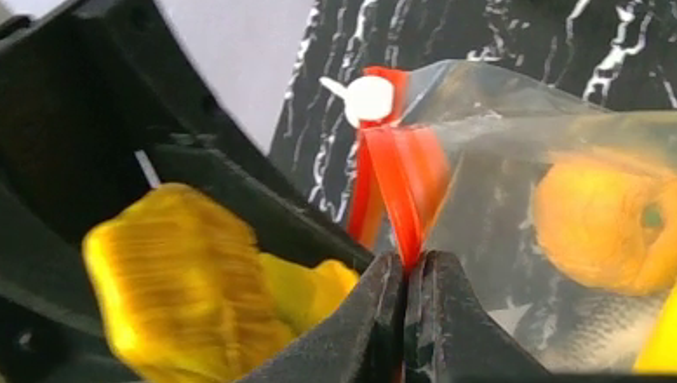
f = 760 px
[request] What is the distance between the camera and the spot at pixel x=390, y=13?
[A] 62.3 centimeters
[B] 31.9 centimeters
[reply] [A]
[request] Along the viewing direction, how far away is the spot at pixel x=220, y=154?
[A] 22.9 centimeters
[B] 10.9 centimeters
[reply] [A]
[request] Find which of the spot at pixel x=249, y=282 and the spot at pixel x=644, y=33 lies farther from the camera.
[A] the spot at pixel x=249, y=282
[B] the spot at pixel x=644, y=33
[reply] [B]
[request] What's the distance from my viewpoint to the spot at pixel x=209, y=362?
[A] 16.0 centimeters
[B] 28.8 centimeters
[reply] [A]
